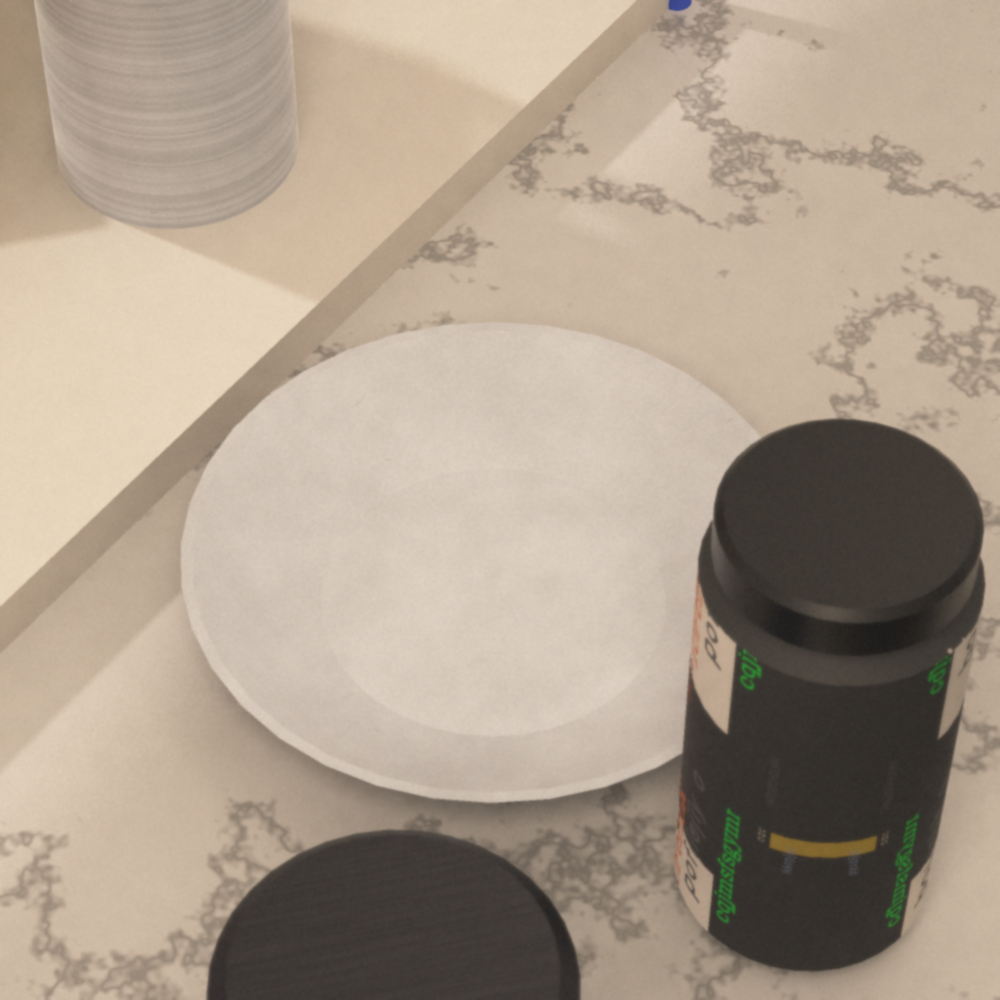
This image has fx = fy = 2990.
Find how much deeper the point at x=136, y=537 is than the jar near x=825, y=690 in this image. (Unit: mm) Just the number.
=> 178
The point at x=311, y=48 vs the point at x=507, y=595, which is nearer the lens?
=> point at x=507, y=595
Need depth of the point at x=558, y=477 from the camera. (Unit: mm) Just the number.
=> 815
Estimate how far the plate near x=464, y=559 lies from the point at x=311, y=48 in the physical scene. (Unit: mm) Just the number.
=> 199
